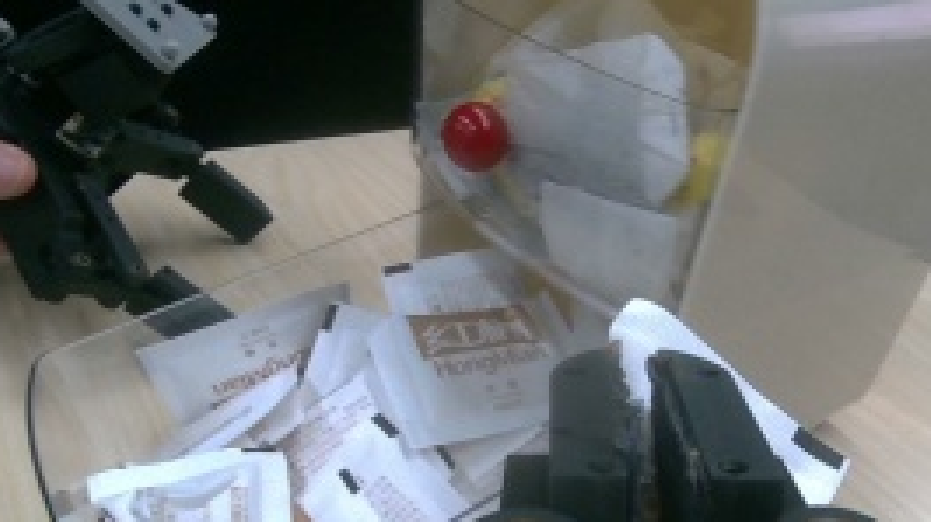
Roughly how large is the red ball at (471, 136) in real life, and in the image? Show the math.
Physical size ≈ 1.7 cm
Edge pixels: (442, 136), (509, 136)
Apparent size = 509 - 442 = 67 px
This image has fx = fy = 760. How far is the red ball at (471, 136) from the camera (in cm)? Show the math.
Depth = focal length * physical size / apparent size = 760 * 1.7 / 67 = 19.3 cm
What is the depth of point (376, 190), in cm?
45.2
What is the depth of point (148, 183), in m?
0.416
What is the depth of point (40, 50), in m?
0.262
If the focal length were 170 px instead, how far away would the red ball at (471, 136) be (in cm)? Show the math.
Depth = focal length * physical size / apparent size = 170 * 1.7 / 67 = 4.3 cm
